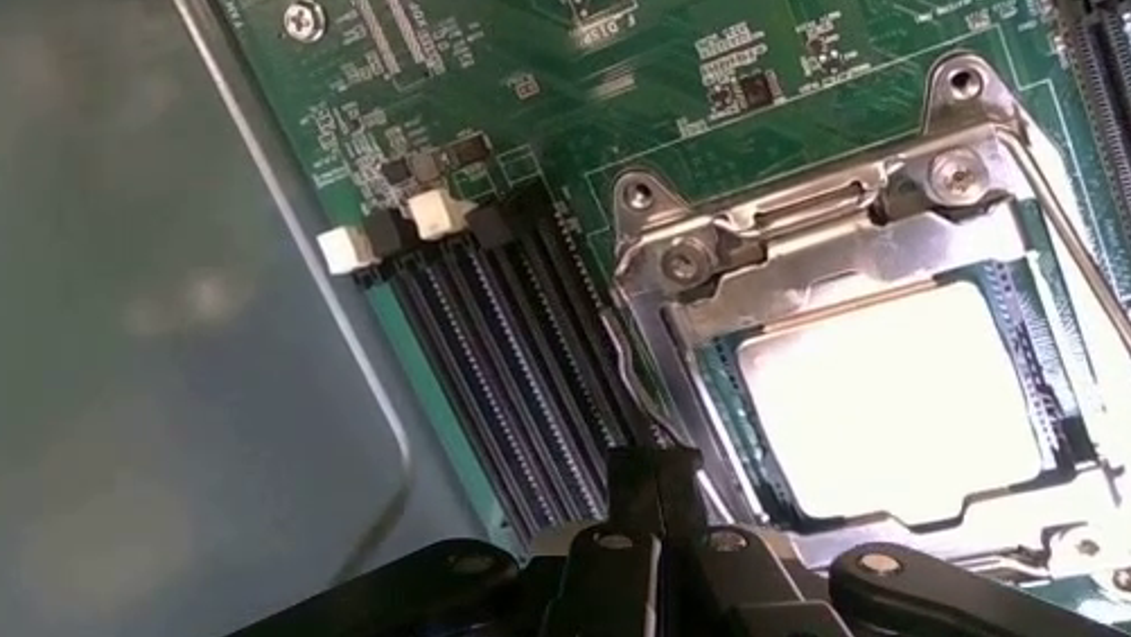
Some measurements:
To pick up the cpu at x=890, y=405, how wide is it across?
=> about 4 centimetres
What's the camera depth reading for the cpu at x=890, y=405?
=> about 15 centimetres
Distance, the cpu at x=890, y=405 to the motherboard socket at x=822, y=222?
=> about 3 centimetres
